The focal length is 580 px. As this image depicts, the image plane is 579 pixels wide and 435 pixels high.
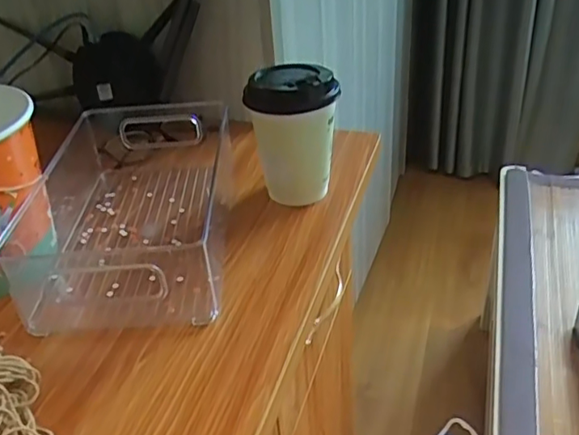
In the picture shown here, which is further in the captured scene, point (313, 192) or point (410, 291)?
point (410, 291)

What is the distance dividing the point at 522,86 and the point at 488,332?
0.615 m

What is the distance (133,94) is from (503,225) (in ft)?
2.848

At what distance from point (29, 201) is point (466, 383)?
49.81 inches

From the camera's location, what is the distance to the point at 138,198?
58.6 cm

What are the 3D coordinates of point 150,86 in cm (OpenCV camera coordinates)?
(-17.0, -16.0, 70.7)

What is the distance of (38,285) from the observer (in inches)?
18.70

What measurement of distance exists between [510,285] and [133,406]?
111.0 cm

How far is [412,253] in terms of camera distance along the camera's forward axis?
155.6 cm

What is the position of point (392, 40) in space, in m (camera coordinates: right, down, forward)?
(0.304, -0.522, 1.708)

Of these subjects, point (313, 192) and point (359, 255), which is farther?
point (359, 255)

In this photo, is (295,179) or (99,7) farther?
(99,7)

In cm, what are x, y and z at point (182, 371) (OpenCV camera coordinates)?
(-7.5, 10.7, 40.3)

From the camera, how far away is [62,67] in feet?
2.575

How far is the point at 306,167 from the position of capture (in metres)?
0.536

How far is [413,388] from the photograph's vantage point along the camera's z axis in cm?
143.6

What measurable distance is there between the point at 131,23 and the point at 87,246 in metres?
0.342

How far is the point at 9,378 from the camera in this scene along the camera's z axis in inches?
14.69

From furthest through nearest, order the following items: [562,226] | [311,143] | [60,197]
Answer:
[562,226]
[60,197]
[311,143]

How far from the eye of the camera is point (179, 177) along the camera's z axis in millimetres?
615

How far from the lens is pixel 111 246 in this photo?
517 mm

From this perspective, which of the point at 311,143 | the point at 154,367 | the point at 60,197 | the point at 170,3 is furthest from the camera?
the point at 170,3

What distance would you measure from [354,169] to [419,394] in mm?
1004
